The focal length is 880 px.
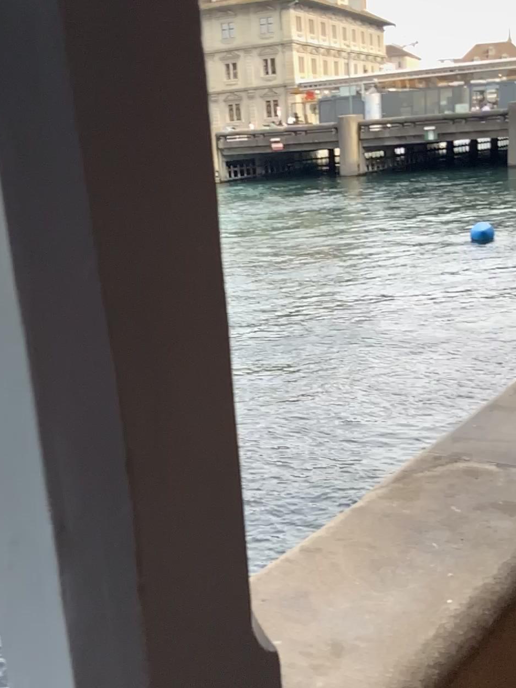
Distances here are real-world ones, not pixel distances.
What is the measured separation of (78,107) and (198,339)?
9.6 inches

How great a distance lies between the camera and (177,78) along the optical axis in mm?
788

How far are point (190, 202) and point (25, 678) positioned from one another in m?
0.53

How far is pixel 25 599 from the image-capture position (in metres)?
0.87

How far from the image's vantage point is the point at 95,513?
796 mm

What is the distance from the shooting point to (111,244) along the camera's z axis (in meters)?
0.76

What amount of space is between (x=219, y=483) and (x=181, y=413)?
0.35ft

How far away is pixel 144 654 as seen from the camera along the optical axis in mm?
834

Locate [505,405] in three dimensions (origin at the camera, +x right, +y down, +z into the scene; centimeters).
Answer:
(66, 16, 233)

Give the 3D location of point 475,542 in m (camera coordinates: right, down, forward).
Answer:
(0.41, 0.37, 1.63)

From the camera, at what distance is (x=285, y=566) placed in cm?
159

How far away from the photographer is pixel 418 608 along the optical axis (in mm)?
1418

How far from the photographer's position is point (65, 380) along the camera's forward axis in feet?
2.50

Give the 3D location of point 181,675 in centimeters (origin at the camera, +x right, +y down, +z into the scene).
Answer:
(-8, 34, 89)

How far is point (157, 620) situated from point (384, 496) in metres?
1.05

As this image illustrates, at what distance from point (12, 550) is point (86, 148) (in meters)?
0.40

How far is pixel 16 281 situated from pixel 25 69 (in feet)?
0.55

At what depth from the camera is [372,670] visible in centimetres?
127
